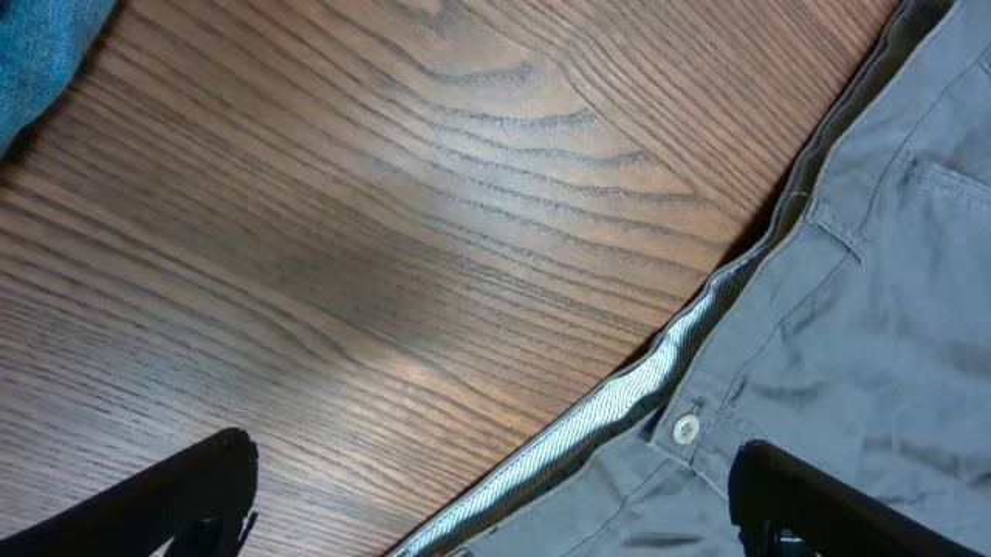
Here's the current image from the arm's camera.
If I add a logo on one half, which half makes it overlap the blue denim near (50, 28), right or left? Left
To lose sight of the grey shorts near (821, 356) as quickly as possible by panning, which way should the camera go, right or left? Left
